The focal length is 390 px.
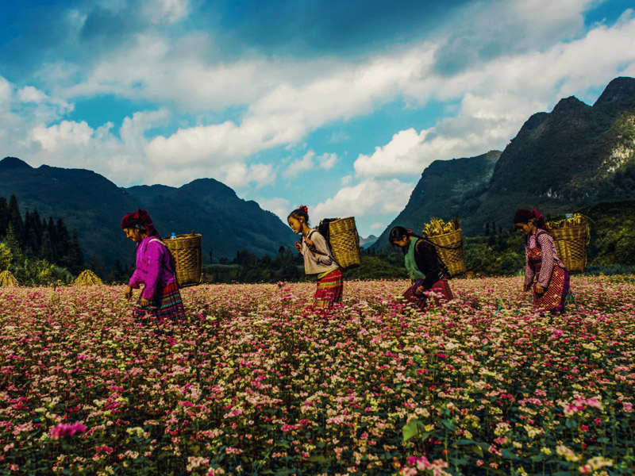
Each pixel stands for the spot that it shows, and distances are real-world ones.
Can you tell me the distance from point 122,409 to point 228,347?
4.48ft

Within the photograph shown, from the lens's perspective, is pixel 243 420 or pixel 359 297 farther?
pixel 359 297

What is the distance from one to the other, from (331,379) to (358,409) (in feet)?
1.61

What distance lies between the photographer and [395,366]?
4449 millimetres

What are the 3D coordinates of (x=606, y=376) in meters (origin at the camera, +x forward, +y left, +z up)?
(4.80, -3.58, -1.72)

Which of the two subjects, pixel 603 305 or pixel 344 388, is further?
pixel 603 305

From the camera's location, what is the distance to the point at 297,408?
4109 millimetres

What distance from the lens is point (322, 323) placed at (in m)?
6.28

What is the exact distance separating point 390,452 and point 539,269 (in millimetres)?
5421

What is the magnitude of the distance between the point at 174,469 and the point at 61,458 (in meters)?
0.88

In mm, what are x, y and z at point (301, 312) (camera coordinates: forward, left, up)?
(6996, 294, -1342)

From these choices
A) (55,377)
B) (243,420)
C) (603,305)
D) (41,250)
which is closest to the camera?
(243,420)

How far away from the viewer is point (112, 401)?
12.6ft

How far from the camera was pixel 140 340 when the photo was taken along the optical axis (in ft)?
18.6

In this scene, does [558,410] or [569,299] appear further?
[569,299]

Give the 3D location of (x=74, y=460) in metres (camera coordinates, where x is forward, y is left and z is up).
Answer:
(3.18, 2.00, -1.83)

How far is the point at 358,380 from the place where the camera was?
14.2 feet

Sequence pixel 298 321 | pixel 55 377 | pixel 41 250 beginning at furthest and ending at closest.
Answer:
pixel 41 250, pixel 298 321, pixel 55 377

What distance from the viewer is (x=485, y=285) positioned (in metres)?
13.6

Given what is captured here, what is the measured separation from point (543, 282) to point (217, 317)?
6320 mm

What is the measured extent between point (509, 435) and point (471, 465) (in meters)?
0.42

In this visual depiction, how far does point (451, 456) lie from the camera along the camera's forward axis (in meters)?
3.32

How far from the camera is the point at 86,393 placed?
4.71 m
